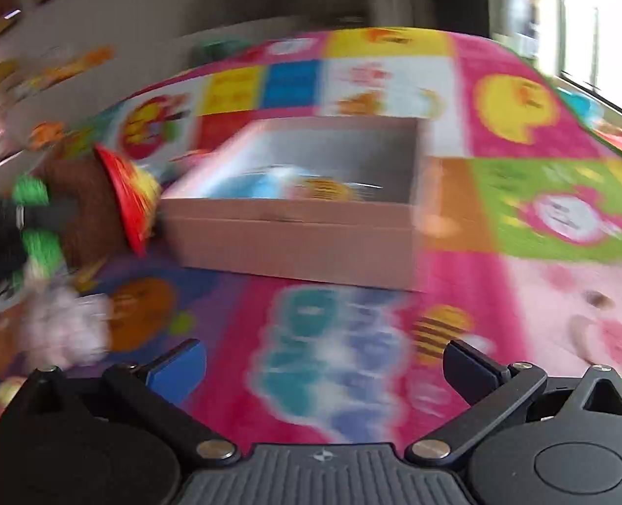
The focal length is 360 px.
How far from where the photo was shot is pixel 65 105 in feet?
4.419

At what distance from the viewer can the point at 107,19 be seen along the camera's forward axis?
4.198 ft

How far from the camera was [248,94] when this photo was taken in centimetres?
53.2

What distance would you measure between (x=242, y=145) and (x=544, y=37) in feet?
12.522

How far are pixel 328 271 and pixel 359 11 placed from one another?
3.614 ft

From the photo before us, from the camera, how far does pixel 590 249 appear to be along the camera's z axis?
26.1cm

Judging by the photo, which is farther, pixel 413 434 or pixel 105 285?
pixel 105 285

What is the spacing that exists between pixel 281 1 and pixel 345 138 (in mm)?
1067

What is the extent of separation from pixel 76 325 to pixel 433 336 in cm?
25.7

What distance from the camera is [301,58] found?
53.4 cm

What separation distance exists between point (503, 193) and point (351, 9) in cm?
100.1

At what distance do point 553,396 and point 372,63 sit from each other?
0.539 m

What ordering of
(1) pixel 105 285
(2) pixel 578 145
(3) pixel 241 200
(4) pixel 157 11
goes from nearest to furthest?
(3) pixel 241 200, (1) pixel 105 285, (2) pixel 578 145, (4) pixel 157 11

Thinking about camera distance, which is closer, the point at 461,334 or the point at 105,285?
the point at 461,334

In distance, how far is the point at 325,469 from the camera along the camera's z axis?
0.052 metres

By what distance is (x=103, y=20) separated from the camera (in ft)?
4.208

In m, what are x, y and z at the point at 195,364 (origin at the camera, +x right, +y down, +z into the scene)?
(-0.039, 0.038, 0.116)

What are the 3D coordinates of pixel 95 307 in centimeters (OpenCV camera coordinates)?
(-17.3, 4.3, 25.6)

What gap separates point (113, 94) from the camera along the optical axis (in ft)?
4.203

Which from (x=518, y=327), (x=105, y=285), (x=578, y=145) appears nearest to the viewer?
(x=518, y=327)

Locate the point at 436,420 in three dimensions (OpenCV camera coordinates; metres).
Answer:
(0.067, 0.090, 0.173)

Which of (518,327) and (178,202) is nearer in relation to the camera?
(518,327)

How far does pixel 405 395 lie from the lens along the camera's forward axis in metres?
0.189
